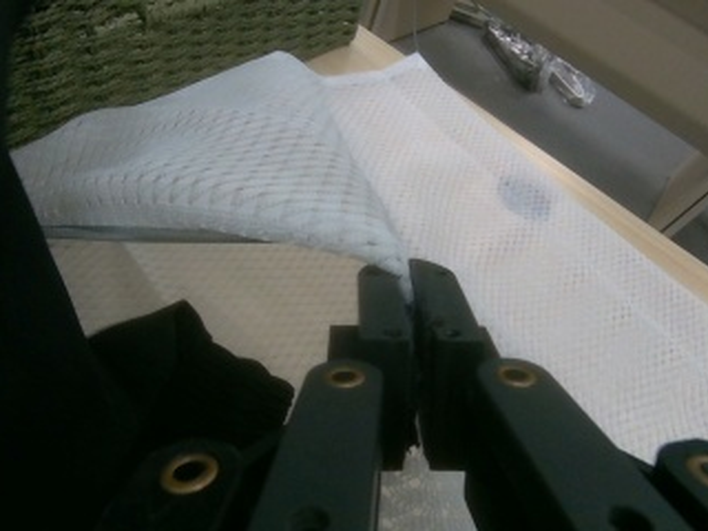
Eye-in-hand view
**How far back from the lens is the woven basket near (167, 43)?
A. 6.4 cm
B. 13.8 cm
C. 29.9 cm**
C

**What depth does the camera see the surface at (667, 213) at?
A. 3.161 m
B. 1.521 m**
B

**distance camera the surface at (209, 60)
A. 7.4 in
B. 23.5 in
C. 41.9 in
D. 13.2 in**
D

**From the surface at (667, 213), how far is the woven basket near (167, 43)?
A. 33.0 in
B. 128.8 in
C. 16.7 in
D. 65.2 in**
D

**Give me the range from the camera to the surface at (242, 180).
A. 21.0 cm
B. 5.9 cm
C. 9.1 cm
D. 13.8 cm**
D

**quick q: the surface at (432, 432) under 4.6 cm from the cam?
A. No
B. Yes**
A

